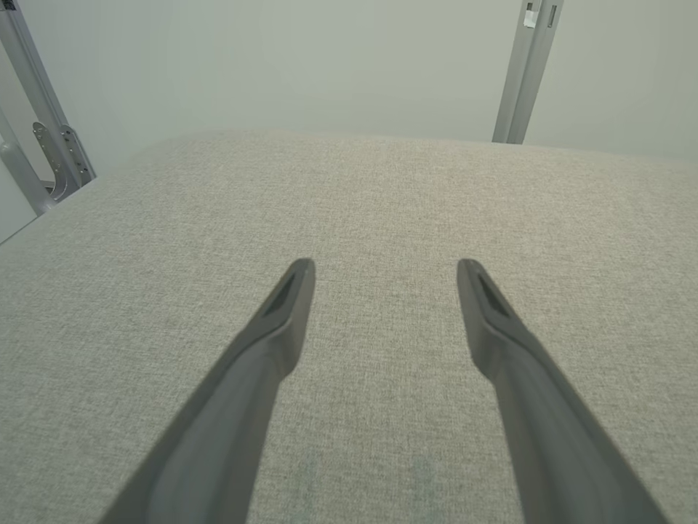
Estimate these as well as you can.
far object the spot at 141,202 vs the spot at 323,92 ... the spot at 323,92
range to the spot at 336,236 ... 26.6 cm
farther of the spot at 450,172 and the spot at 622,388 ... the spot at 450,172
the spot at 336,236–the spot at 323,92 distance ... 54.6 cm
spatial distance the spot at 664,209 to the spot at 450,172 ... 19.2 cm
